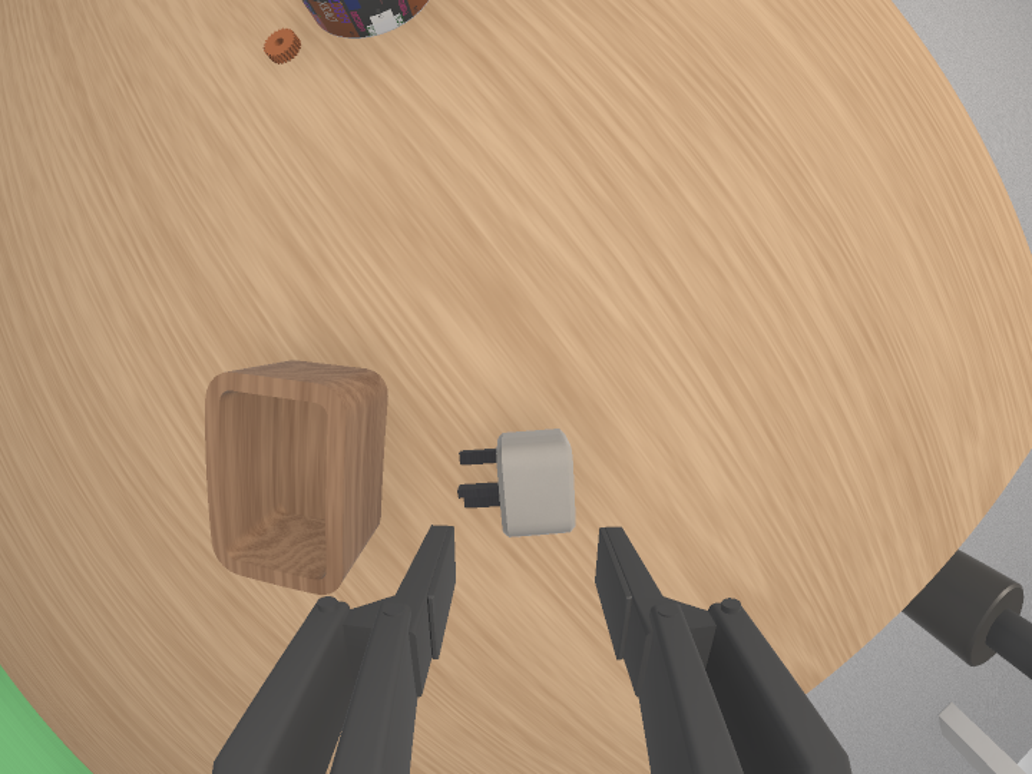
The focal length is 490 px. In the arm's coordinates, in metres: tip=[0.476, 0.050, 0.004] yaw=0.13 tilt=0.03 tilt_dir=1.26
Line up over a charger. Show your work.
Charger: pixel (526, 482)
Going straight down, the gripper lands at: (522, 496)
Offset right in the image ≈ 0.001 m
Offset up in the image ≈ 0.006 m
Image right, in the arm's axes = (cos(yaw), sin(yaw)) = (cos(0.13), sin(0.13)) = (0.992, 0.130)
Image up, in the arm's axes = (-sin(yaw), cos(yaw)) = (-0.130, 0.992)
Move = offset right × image right + offset up × image up = 0.001 × (0.992, 0.130) + 0.006 × (-0.130, 0.992) = (0.000, 0.006) m
Goal = tip + move = (0.476, 0.050) + (0.000, 0.006) = (0.476, 0.056) m
Length of the move = √(0.000² + 0.006²) = 0.006 m
Lined up before the move (within 0.02 m)? 0.006 < 0.02, so yes
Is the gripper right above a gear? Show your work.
Gear: pixel (283, 46)
Going straight down, the gripper lands at: (522, 496)
Offset right in the image ≈ -0.136 m
Offset up in the image ≈ 0.231 m
Image right, in the arm's axes = (cos(yaw), sin(yaw)) = (cos(0.13), sin(0.13)) = (0.992, 0.130)
Image up, in the arm's axes = (-sin(yaw), cos(yaw)) = (-0.130, 0.992)
Move = offset right × image right + offset up × image up = -0.136 × (0.992, 0.130) + 0.231 × (-0.130, 0.992) = (-0.165, 0.211) m
Goal = tip + move = (0.476, 0.050) + (-0.165, 0.211) = (0.311, 0.261) m
Length of the move = √((-0.165)² + 0.211²) = 0.268 m
Lined up (within 0.02 m)? 0.268 ≥ 0.02, so no
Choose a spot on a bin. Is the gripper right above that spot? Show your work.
Bin: pixel (288, 470)
Going straight down, the gripper lands at: (522, 496)
Offset right in the image ≈ -0.125 m
Offset up in the image ≈ -0.006 m (measured in the arm's xy plane; from this camera angle, the point appears above the landing spot)
Image right, in the arm's axes = (cos(yaw), sin(yaw)) = (cos(0.13), sin(0.13)) = (0.992, 0.130)
Image up, in the arm's axes = (-sin(yaw), cos(yaw)) = (-0.130, 0.992)
Move = offset right × image right + offset up × image up = -0.125 × (0.992, 0.130) + (-0.006) × (-0.130, 0.992) = (-0.123, -0.022) m
Goal = tip + move = (0.476, 0.050) + (-0.123, -0.022) = (0.353, 0.028) m
Length of the move = √((-0.123)² + (-0.022)²) = 0.125 m
Lined up (within 0.02 m)? 0.125 ≥ 0.02, so no
